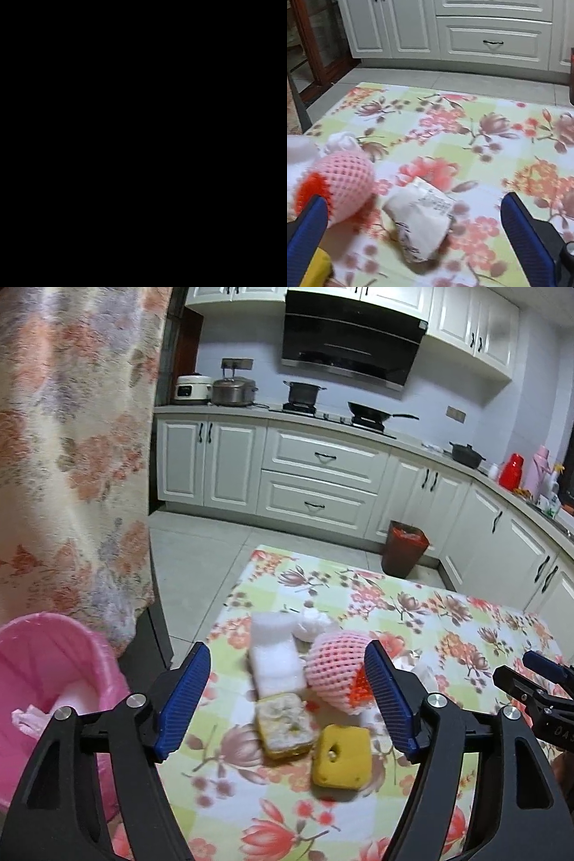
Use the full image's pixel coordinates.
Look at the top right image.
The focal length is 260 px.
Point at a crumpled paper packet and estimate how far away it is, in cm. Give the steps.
Pixel: (422, 222)
Endpoints: (383, 203), (445, 237)
Apparent size = √((445 − 383)² + (237 − 203)²) = 71 px
Actual size ≈ 6.6 cm
Depth = focal length × actual size / apparent size = 260 × 6.6 / 71 = 24.2 cm
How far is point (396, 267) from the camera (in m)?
0.234
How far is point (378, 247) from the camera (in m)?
0.255
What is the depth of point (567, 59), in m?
1.360
